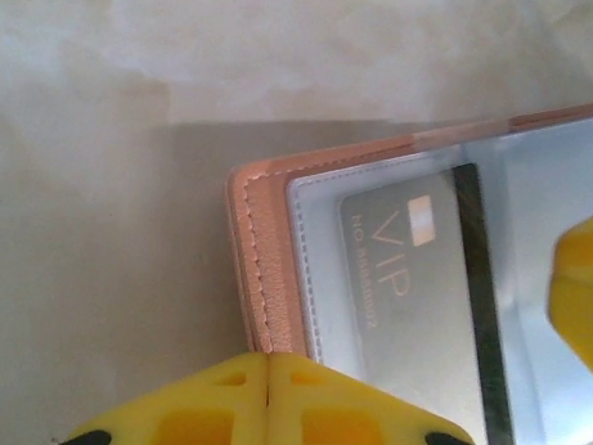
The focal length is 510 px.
Which sits in front relative to the camera, point (46, 53) or point (578, 80)? Format: JSON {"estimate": "point (46, 53)"}
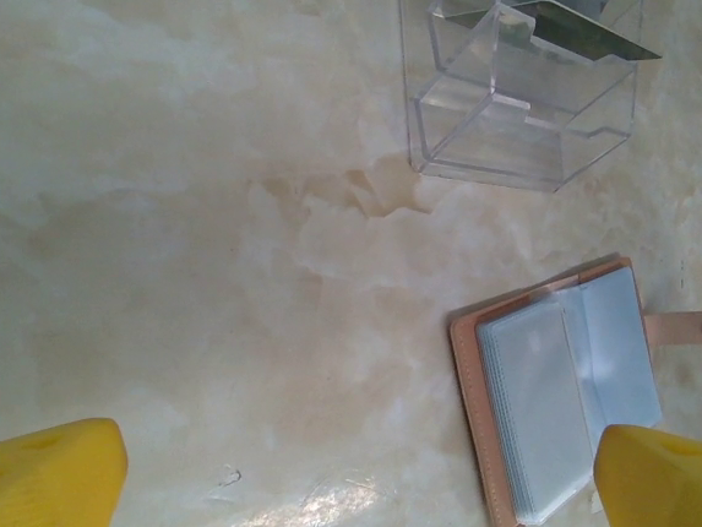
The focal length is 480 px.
Which sits in front relative to the camera, point (146, 238) or point (681, 324)? Format: JSON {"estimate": "point (146, 238)"}
